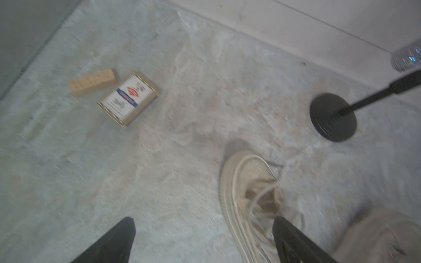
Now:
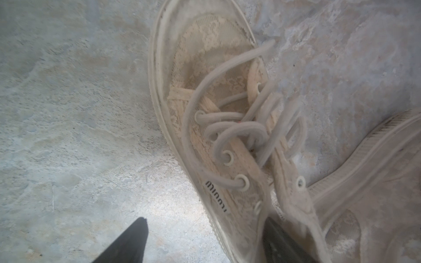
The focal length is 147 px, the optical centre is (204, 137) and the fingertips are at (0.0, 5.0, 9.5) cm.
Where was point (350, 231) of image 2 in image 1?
out of view
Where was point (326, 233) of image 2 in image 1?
out of view
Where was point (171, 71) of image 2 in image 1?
[239, 189]
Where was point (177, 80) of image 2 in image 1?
[241, 193]
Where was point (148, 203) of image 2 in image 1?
out of view
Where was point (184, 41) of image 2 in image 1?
[245, 177]
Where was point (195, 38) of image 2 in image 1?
[249, 176]
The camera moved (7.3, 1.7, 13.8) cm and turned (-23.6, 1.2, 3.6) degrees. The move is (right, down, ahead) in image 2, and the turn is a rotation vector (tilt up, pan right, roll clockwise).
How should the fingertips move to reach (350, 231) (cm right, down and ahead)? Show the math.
Match in image 1: out of view, so can't triangulate
Depth by eye ≈ 12.8 cm
Right of the camera ≈ 12.9 cm
Down from the camera ≈ 7.7 cm
From the fingertips = (right, down, depth) − fingertips = (12.9, 7.7, 12.8) − (0.0, 5.0, 9.5) = (12.9, 2.7, 3.3) cm
Is that point where the fingertips would close? no
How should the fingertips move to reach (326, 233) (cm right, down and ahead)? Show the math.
Match in image 1: out of view, so can't triangulate
Depth by eye ≈ 13.7 cm
Right of the camera ≈ 11.5 cm
Down from the camera ≈ 8.3 cm
From the fingertips = (right, down, depth) − fingertips = (11.5, 8.3, 13.7) − (0.0, 5.0, 9.5) = (11.5, 3.3, 4.2) cm
Is that point where the fingertips would close? no
